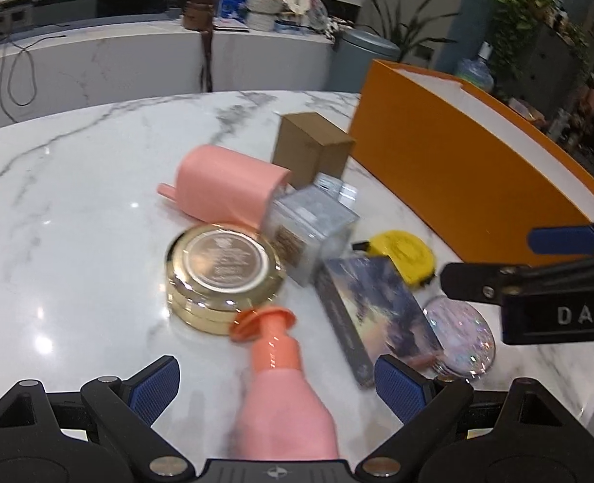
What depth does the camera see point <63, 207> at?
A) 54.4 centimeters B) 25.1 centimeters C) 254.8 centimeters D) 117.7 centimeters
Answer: B)
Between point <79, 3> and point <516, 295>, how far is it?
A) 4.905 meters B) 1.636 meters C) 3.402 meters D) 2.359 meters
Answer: B)
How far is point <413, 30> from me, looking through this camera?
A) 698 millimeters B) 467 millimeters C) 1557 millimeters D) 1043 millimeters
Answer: C)
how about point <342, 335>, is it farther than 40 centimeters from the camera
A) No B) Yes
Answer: A)
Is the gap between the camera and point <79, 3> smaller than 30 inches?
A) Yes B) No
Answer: B)
